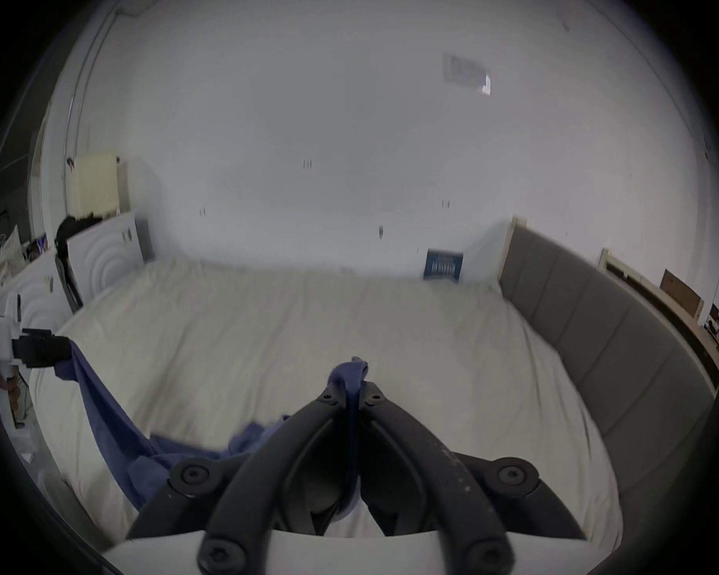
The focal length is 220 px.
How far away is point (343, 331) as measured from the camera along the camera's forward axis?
23.92 inches

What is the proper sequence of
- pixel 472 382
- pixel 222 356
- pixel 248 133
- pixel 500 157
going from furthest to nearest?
pixel 248 133, pixel 500 157, pixel 222 356, pixel 472 382

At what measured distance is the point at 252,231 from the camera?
1019 millimetres

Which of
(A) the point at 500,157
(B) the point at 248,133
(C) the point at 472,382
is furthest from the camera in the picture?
(B) the point at 248,133

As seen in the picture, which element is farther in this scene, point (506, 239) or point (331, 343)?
point (506, 239)

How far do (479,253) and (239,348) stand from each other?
1.05 metres

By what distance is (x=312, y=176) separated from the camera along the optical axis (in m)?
0.88

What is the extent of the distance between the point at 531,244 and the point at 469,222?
31.5 cm

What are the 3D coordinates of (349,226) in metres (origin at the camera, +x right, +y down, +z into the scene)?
(-0.045, -0.276, 0.969)

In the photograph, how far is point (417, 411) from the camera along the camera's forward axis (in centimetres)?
38.7

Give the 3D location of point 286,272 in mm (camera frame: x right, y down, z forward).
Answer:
(-324, -65, 949)

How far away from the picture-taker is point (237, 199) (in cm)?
95.0

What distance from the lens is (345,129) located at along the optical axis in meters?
0.78

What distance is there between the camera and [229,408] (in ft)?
1.16

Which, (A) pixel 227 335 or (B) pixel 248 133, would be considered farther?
(B) pixel 248 133

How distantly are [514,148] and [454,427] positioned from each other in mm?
1102

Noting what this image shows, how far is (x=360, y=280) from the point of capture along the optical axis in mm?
913

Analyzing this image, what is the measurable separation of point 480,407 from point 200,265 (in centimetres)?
128.5

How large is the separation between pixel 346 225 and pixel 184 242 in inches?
40.79

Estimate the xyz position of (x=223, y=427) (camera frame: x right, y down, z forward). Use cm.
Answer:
(-26.1, 26.8, 31.5)

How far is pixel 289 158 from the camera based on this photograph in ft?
2.79

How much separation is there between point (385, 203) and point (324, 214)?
0.28m

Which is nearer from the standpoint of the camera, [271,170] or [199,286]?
[199,286]
